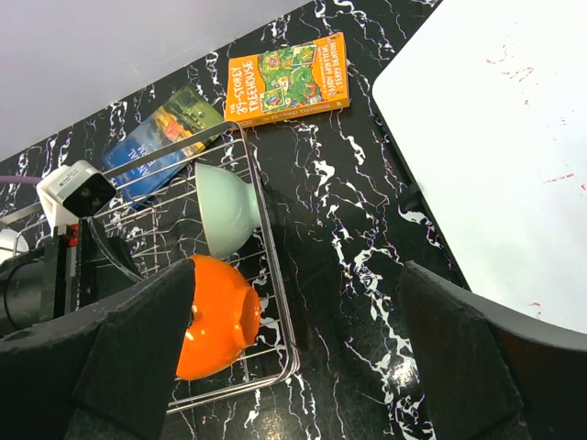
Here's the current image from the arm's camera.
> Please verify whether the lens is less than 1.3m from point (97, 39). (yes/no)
Yes.
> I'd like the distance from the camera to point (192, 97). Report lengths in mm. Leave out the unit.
635
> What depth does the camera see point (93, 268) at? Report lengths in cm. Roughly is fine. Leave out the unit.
28
